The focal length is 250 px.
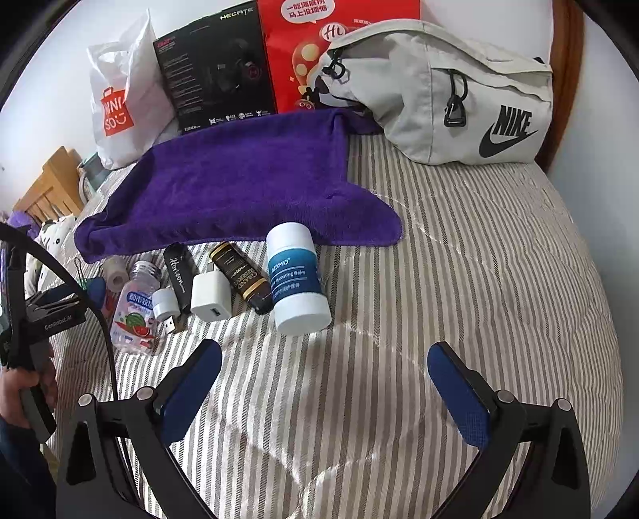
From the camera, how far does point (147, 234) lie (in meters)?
0.20

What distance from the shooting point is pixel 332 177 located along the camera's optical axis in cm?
21.2

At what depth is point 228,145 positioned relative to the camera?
314mm

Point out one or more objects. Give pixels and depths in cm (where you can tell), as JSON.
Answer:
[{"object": "white charger", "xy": [211, 296], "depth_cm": 15.8}, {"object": "dark tube", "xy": [244, 278], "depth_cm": 18.3}, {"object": "grey waist bag", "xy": [447, 96], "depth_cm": 18.3}, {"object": "clear bottle", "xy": [136, 308]}, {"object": "white-and-blue balm jar", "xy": [298, 280], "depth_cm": 15.0}]

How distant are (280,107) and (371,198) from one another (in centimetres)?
28.7

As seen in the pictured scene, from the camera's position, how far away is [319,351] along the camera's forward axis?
158 mm

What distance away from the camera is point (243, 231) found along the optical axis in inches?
7.98

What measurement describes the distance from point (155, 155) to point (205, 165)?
132mm

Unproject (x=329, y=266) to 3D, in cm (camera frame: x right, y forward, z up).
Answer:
(0.4, 19.4, 0.4)

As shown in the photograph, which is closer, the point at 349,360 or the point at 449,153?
the point at 349,360

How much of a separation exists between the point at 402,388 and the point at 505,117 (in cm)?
31.7

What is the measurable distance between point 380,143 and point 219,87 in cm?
29.7

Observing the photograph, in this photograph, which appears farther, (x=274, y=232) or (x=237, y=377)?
(x=274, y=232)

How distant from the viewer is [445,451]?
0.366ft

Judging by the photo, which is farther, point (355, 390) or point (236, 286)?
point (236, 286)

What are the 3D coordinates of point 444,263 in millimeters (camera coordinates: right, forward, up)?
(100, 188, 7)

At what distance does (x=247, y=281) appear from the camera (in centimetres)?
18.1

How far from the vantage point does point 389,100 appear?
22.3 cm
